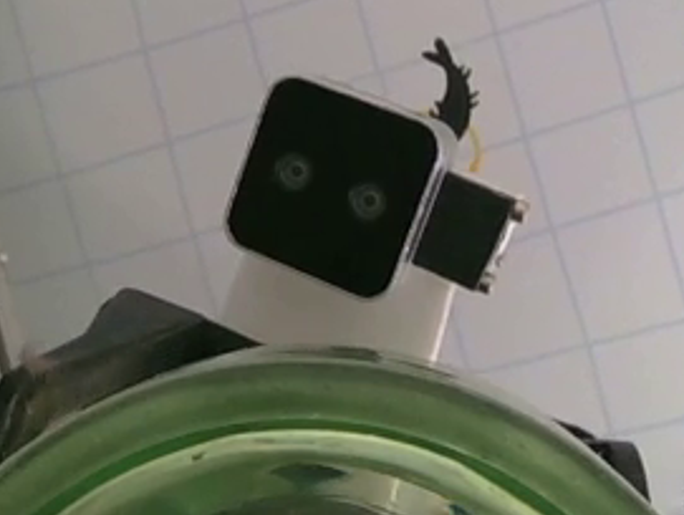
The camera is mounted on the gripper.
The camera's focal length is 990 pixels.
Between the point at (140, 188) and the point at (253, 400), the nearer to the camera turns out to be the point at (253, 400).
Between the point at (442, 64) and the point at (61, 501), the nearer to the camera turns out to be the point at (61, 501).
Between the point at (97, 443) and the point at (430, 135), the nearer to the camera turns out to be the point at (97, 443).
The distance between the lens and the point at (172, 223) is 29.0 in.
